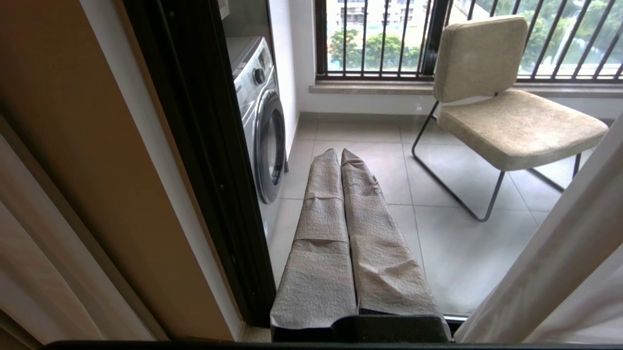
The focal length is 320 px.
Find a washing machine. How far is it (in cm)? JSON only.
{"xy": [247, 49], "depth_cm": 117.6}
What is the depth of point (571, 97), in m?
1.947
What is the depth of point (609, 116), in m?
2.007
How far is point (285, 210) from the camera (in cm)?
165.5
